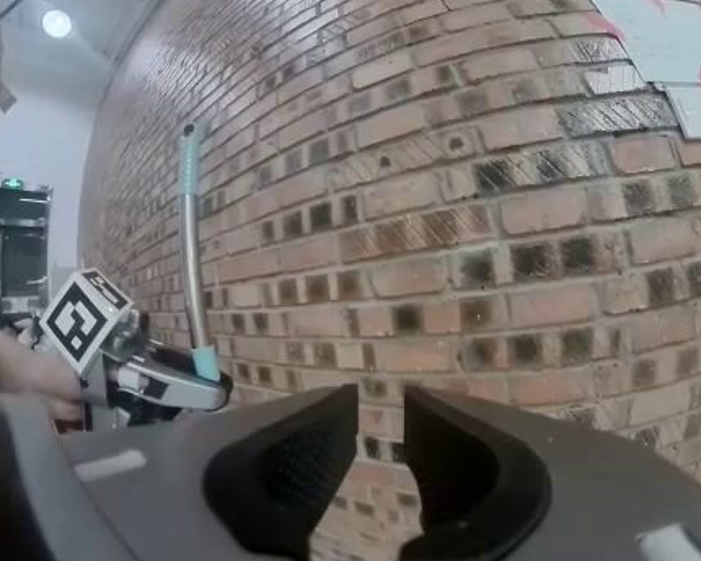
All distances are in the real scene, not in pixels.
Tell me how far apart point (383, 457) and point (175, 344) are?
2.475ft

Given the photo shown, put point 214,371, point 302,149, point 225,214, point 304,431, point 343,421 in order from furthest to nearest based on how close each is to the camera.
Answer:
point 225,214 → point 302,149 → point 214,371 → point 343,421 → point 304,431

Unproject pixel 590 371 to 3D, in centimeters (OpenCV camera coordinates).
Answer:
(31.4, 12.7, 22.8)

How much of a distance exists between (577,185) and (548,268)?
119 mm

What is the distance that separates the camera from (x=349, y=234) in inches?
15.51

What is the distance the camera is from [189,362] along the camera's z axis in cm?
24.9

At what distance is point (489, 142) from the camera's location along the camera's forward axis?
27.6cm

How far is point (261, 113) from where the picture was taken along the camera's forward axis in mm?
493

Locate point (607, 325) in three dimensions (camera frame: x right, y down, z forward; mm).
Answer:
(326, 64, 217)

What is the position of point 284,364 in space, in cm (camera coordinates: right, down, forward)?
(-13.6, 17.1, 48.9)

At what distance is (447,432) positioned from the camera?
0.239 feet

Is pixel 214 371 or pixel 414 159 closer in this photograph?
pixel 214 371

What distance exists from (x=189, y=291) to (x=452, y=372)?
1.138ft

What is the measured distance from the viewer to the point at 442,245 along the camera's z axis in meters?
0.323

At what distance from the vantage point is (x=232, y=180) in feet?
1.807

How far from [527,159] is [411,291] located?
0.247 m

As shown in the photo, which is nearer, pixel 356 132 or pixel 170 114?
pixel 356 132

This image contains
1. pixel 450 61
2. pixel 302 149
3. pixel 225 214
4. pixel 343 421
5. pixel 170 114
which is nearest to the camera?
pixel 343 421

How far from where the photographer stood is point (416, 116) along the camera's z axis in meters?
0.325

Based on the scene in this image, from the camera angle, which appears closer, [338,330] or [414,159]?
[414,159]

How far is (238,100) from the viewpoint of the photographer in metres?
0.539

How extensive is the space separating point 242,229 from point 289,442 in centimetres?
54.0

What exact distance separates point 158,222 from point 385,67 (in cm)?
89.8
